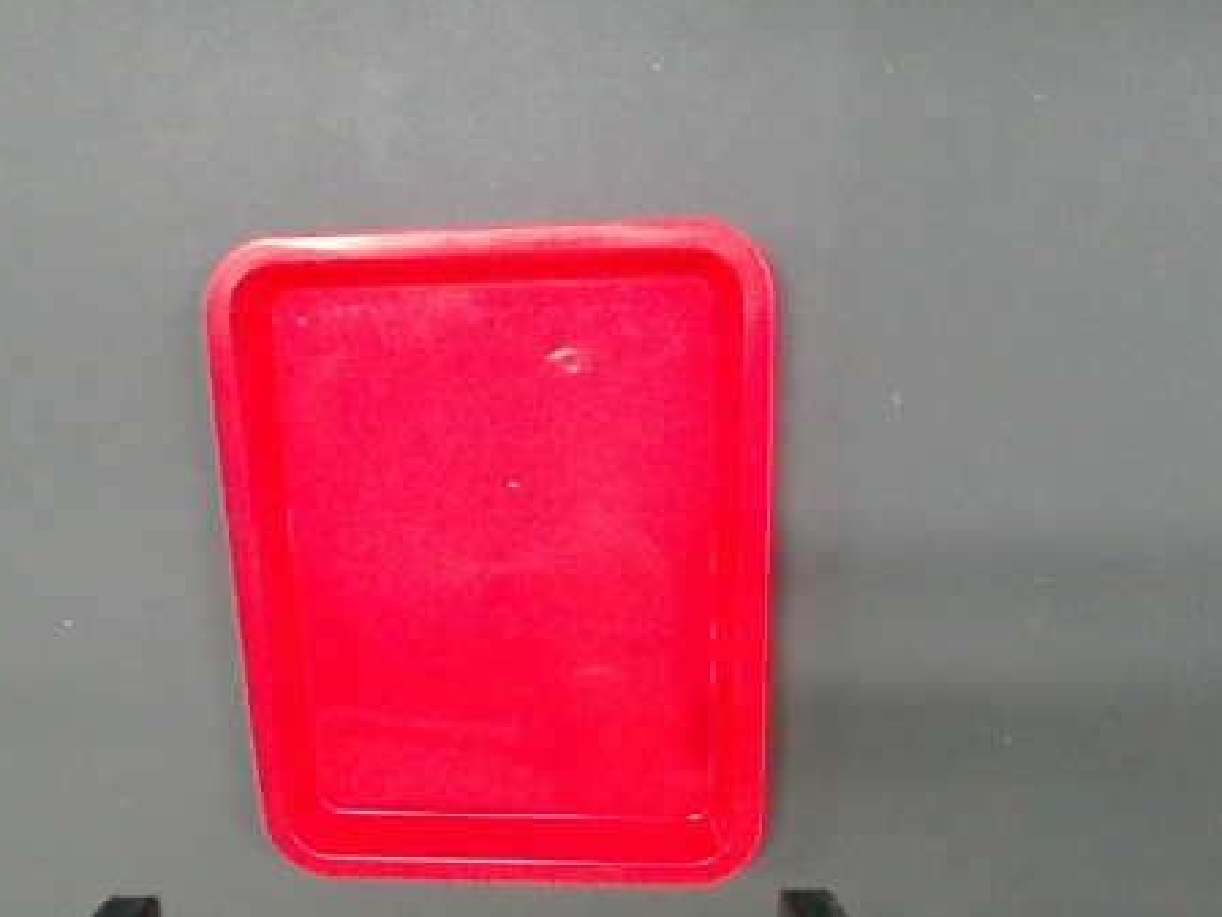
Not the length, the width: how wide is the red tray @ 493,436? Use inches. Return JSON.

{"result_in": 11}

